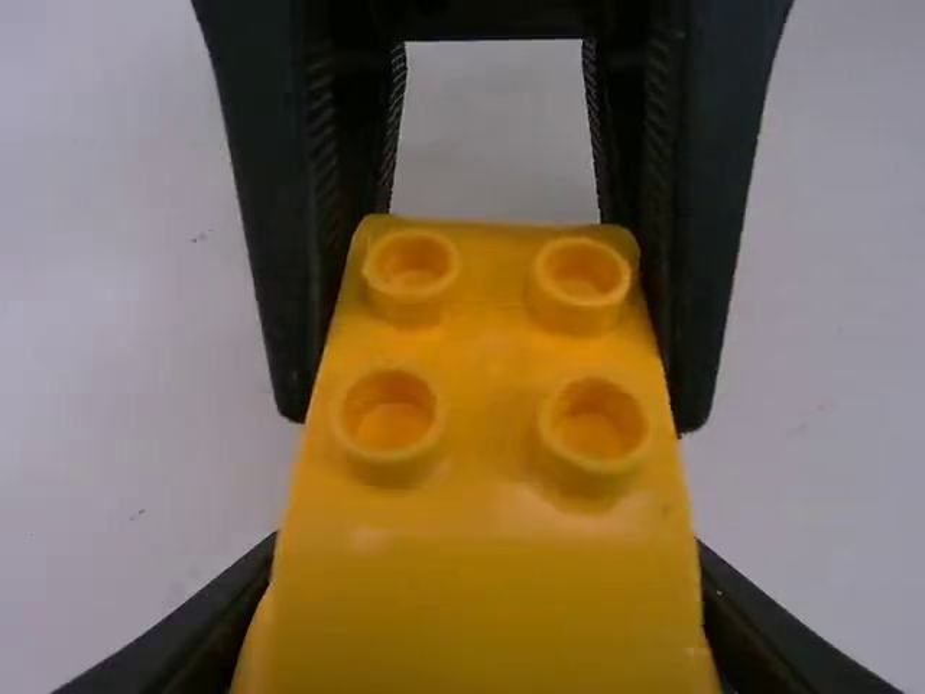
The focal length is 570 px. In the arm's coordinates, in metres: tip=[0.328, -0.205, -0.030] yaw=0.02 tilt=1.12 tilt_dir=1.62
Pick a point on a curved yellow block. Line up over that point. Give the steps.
Curved yellow block: at (486, 535)
Going straight down, the gripper lands at: (477, 557)
Gap right in the picture ≈ 0.004 m
Gap up in the picture ≈ -0.012 m (as if seen from straight overhead; perspective puts the point's pixel above the landing spot)
Picture right, in the arm's axes = (cos(yaw), sin(yaw)) = (cos(0.02), sin(0.02)) = (1.000, 0.020)
Picture up, in the arm's axes = (-sin(yaw), cos(yaw)) = (-0.020, 1.000)
Move = gap right × picture right + gap up × picture up = 0.004 × (1.000, 0.020) + (-0.012) × (-0.020, 1.000) = (0.004, -0.012) m
New position = tip + move = (0.328, -0.205) + (0.004, -0.012) = (0.332, -0.217) m
Length of the move = √(0.004² + (-0.012)²) = 0.013 m
Lined up to begin with (within 0.02 m)? 0.013 < 0.02, so yes
